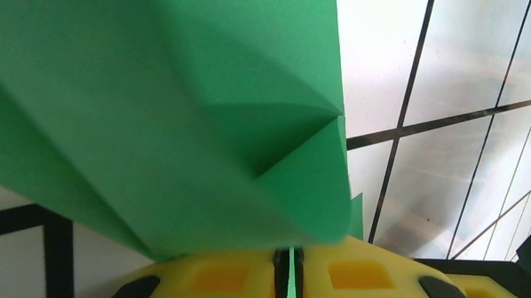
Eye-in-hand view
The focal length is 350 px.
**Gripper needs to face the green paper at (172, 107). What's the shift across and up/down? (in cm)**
left 2.0 cm / up 4.6 cm

